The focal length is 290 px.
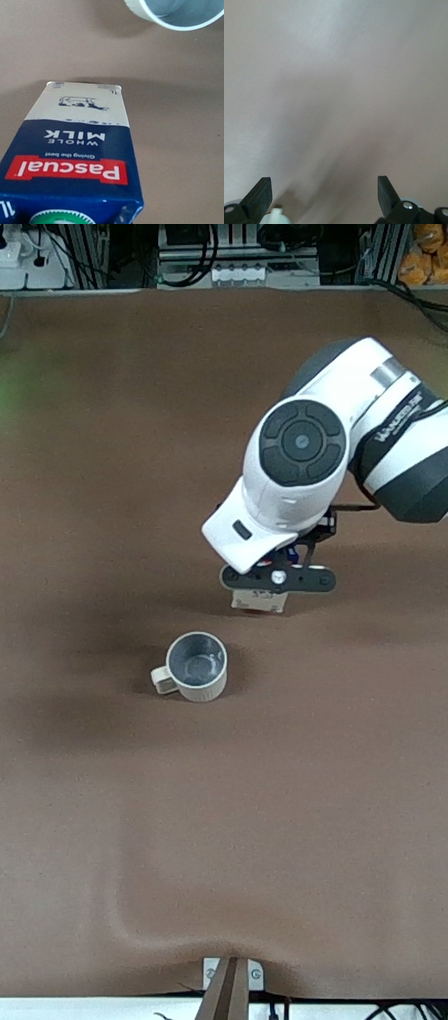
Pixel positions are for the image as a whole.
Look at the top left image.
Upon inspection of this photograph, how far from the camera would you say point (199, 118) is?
1.211 ft

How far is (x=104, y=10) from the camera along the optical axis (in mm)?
314

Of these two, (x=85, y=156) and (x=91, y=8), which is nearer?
(x=85, y=156)

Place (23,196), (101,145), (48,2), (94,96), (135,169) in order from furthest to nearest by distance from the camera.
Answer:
1. (48,2)
2. (94,96)
3. (101,145)
4. (135,169)
5. (23,196)

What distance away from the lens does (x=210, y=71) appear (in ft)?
1.151

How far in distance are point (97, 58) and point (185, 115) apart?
12.8cm

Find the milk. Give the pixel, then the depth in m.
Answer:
[67,193], 0.119 m

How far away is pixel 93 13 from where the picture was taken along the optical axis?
31.3cm

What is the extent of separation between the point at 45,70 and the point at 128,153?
20.1 centimetres

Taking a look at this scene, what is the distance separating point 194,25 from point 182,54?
0.105m

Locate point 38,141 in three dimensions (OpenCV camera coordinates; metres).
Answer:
(-0.041, 0.017, 0.159)

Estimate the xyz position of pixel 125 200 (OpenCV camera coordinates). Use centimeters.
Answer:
(0.5, 3.7, 12.0)

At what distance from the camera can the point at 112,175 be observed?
13.5 centimetres

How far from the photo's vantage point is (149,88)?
1.145ft

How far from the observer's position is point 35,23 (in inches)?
12.16

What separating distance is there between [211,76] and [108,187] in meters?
0.265

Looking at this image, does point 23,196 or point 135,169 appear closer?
point 23,196

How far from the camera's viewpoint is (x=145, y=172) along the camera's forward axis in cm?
38.7
